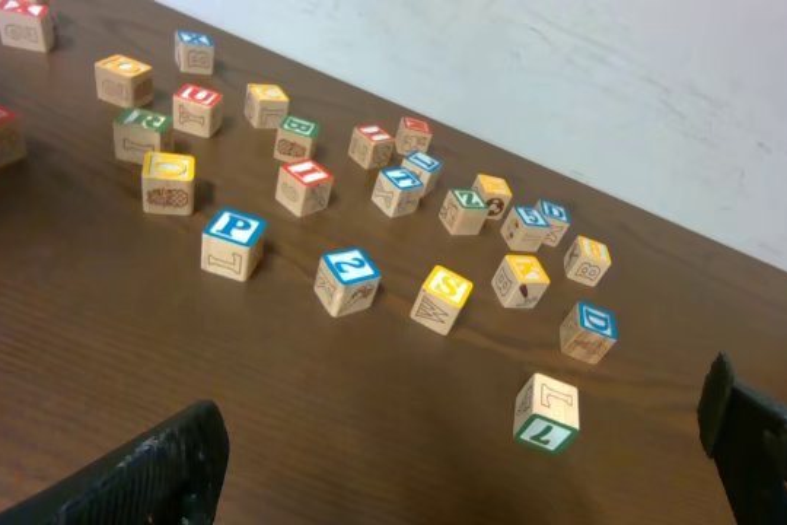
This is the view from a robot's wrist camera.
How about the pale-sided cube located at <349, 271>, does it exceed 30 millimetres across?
Yes.
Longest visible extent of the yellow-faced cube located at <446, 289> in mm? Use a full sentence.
The maximum extent of the yellow-faced cube located at <446, 289> is roughly 41 millimetres.
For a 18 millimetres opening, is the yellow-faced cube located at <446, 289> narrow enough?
No.
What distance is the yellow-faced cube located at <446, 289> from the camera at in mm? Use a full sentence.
In camera coordinates, the yellow-faced cube located at <446, 289> has a depth of 319 millimetres.
